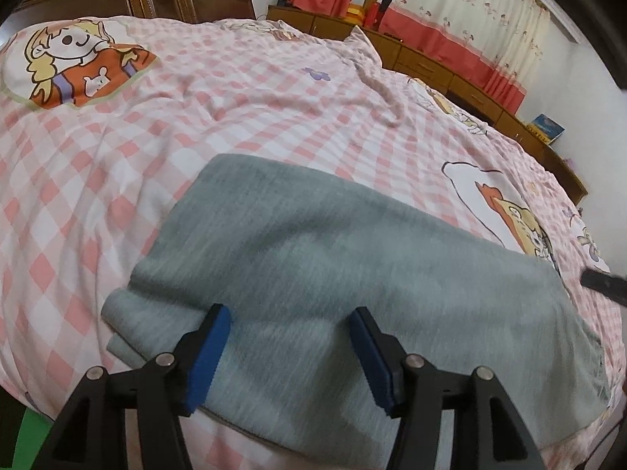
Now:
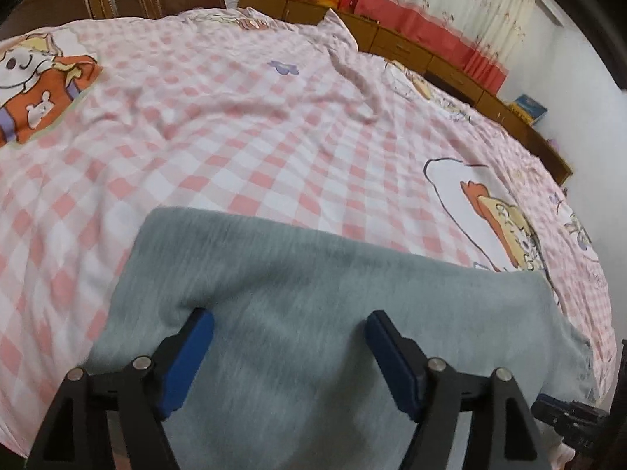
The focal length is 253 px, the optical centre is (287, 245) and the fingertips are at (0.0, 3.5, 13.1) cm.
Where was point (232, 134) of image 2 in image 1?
[275, 119]
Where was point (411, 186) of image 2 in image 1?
[430, 178]
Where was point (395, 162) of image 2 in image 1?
[416, 159]
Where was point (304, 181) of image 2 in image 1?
[339, 160]
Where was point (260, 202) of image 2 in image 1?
[306, 165]
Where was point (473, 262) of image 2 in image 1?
[486, 240]
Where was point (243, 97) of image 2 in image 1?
[283, 93]
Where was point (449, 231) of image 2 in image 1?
[465, 216]
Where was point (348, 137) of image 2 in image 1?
[375, 136]
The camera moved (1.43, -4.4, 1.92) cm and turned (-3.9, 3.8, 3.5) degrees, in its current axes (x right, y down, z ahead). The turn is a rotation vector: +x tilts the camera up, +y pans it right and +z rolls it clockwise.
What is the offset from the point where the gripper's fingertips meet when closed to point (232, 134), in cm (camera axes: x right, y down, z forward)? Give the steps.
Same point in image 1: (275, 119)
Lens distortion: too large to triangulate
Estimated depth ≈ 21.2 cm
Right of the camera ≈ -5.1 cm
Down from the camera ≈ -10.2 cm
From the fingertips = (right, down, depth) - fingertips = (-5.1, -10.2, 21.2) - (0.0, 3.5, 13.1) = (-5.1, -13.7, 8.1) cm
If I closed now, would that point be between the fingertips? no
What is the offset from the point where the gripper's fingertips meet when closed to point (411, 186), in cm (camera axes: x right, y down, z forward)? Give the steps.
Same point in image 1: (430, 178)
Lens distortion: too large to triangulate
Estimated depth ≈ 24.7 cm
Right of the camera ≈ 13.5 cm
Down from the camera ≈ -6.4 cm
From the fingertips = (right, down, depth) - fingertips = (13.5, -6.4, 24.7) - (0.0, 3.5, 13.1) = (13.5, -9.9, 11.6) cm
If I closed now, would that point be between the fingertips? no
